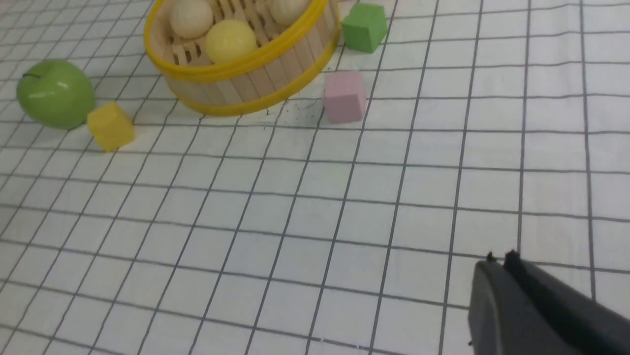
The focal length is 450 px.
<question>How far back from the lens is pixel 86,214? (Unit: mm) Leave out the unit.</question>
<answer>485</answer>
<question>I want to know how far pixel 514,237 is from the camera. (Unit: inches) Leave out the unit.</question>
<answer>13.4</answer>
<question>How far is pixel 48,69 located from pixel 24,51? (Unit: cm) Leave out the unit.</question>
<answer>27.5</answer>
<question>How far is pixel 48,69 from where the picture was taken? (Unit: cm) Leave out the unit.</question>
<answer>53.8</answer>
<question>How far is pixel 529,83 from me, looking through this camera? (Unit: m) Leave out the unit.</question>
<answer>0.416</answer>
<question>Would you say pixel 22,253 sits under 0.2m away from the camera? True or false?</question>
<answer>False.</answer>
